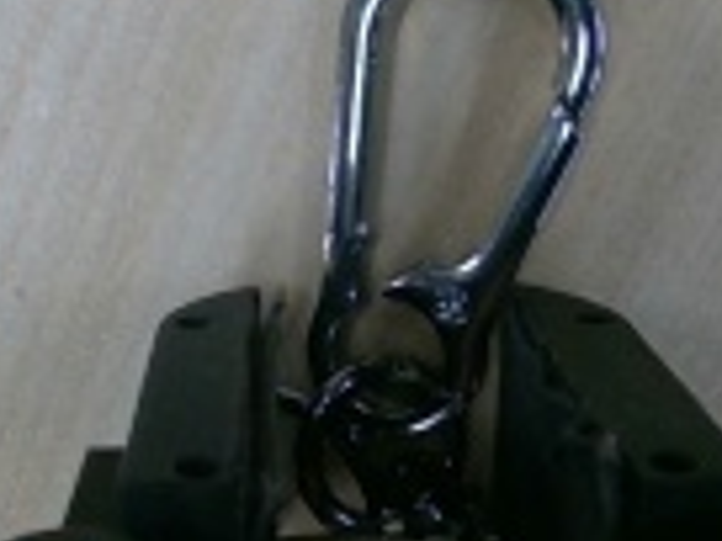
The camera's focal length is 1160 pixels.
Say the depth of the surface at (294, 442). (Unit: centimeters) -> approximately 9.4 cm
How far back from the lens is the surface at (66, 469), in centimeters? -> approximately 11.5 cm
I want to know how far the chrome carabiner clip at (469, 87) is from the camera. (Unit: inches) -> approximately 4.0 in
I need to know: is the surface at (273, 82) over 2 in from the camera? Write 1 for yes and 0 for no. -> 1
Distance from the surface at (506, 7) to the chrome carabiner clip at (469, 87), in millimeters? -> approximately 7 mm
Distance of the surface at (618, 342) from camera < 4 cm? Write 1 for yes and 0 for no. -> 0
